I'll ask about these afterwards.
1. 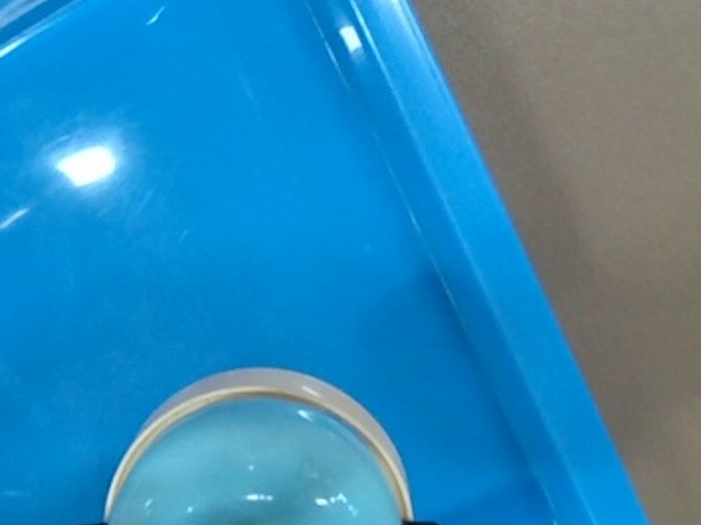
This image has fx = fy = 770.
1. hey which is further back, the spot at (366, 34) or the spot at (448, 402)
the spot at (448, 402)
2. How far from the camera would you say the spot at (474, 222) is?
Depth: 7.7 in.
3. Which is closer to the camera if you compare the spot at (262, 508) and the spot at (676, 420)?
It's the spot at (262, 508).
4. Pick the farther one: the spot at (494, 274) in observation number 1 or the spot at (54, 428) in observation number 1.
Farther: the spot at (54, 428) in observation number 1
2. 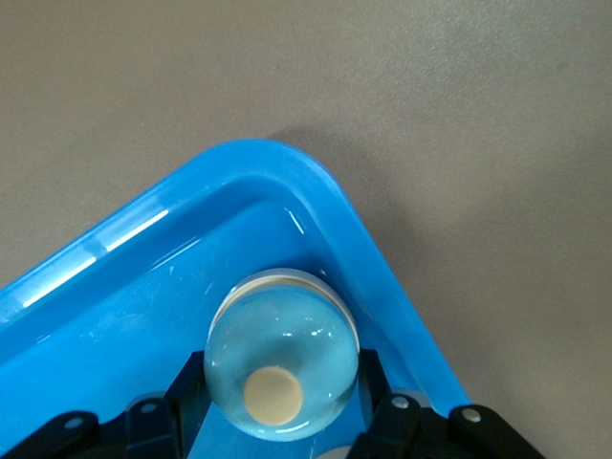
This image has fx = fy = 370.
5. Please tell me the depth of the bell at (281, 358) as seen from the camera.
That's 4.8 in.
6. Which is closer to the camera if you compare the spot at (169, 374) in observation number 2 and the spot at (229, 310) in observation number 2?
Pretty sure it's the spot at (229, 310) in observation number 2.
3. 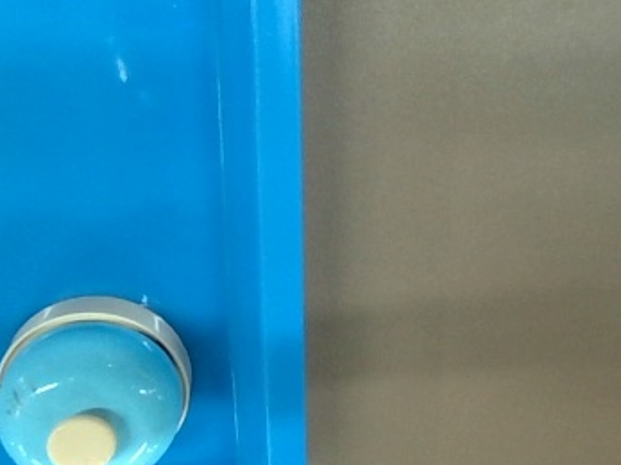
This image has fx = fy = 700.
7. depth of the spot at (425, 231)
The depth is 9.8 in.
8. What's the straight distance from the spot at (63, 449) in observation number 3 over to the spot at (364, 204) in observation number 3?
Around 4.9 in, point to point.
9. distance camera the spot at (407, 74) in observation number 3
That's 9.1 in.
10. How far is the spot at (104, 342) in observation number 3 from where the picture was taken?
Close to 8.7 in.
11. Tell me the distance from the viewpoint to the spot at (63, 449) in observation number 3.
Roughly 8.4 in from the viewpoint.
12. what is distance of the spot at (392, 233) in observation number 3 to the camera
Its depth is about 9.8 in.
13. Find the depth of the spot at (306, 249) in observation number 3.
9.8 in from the camera.
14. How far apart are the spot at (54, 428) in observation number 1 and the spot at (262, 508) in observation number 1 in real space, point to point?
About 6.1 in, straight-line.
